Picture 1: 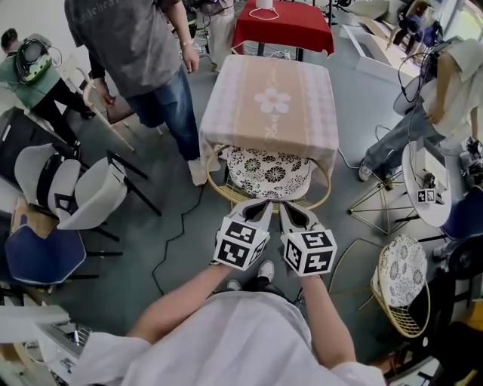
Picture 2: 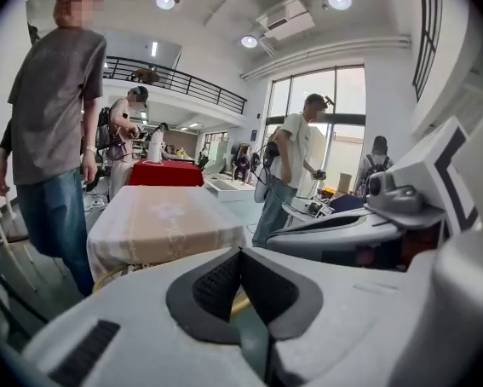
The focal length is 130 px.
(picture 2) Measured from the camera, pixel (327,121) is ten feet away.
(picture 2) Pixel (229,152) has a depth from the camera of seventeen feet.
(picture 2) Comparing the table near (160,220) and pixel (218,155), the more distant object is pixel (218,155).
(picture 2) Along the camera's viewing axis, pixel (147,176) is three feet out.
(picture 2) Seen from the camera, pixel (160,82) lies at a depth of nine feet.
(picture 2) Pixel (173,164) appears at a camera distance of five feet.
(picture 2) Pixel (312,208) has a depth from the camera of three feet.
